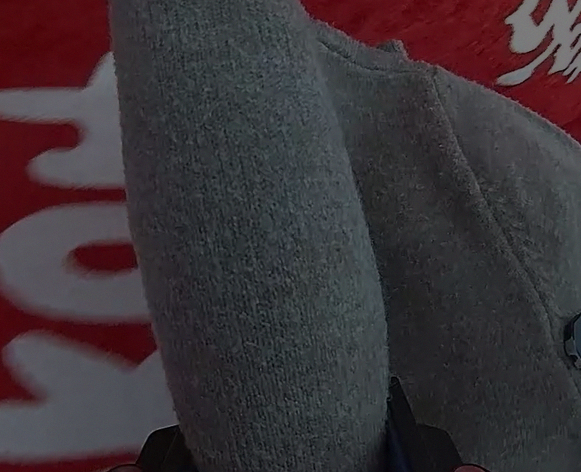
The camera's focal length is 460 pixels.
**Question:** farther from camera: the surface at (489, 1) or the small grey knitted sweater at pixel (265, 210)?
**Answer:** The surface at (489, 1) lies farther out.

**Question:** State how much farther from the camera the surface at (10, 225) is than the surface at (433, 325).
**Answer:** The surface at (10, 225) is farther by 80 mm.

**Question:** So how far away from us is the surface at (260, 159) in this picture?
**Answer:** Close to 89 mm.

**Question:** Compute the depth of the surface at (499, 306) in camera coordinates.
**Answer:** Close to 140 mm.

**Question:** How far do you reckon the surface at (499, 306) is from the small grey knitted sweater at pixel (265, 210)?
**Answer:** The distance is about 94 mm.

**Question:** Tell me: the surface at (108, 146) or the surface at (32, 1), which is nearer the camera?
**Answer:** The nearer one is the surface at (32, 1).

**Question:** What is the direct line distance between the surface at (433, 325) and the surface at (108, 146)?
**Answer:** Approximately 214 mm.

